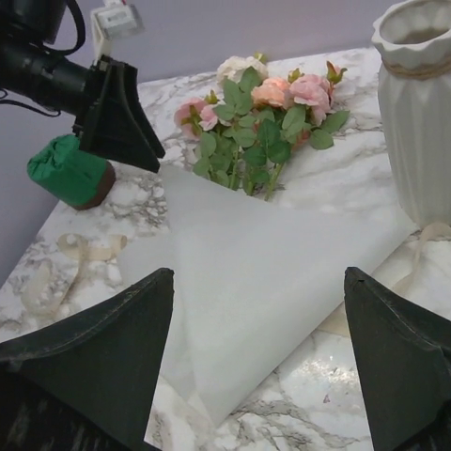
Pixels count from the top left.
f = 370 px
Q1. Is the vase inside a full-height crop that spans from the image's right edge to the gripper?
Options: yes | no
A1. yes

Q2. Turned upside down by a half turn, would the image show the vase in its right half?
Options: yes | no
A2. no

